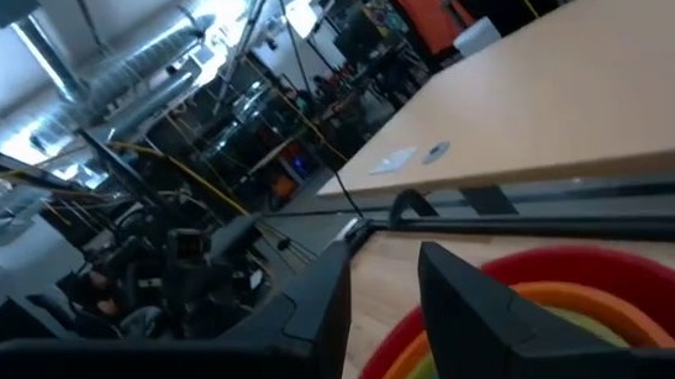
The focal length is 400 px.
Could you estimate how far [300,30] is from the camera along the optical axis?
5716mm

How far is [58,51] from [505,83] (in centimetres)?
395.1

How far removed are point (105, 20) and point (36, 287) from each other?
2.965m

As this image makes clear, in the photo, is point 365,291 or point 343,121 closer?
point 365,291

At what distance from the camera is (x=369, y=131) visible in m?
5.533

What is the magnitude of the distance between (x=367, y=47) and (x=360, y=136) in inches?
47.47

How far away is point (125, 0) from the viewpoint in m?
3.856

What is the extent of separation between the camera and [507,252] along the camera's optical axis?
1.682 ft

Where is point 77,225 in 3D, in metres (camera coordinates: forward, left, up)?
(4.898, 3.145, -0.432)

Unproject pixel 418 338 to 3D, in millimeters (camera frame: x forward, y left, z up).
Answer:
(340, -70, -127)

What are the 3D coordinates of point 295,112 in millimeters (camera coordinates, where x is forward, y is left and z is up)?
(5990, 619, 1138)

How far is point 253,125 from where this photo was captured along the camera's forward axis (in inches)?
234.46

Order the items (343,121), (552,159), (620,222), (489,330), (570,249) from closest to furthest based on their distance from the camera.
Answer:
(489,330), (570,249), (620,222), (552,159), (343,121)

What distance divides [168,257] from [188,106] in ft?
18.644

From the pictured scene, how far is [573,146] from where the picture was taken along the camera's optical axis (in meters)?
0.531

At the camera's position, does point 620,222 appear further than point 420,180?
No

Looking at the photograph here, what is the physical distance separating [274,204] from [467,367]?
6024 millimetres

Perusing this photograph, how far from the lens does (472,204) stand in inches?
29.57

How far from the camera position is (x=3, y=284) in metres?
4.315

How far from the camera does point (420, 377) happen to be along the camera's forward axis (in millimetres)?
324

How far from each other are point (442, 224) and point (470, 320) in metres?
0.617

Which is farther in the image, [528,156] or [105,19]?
[105,19]

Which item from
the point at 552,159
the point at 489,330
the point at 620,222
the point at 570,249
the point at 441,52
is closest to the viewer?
the point at 489,330
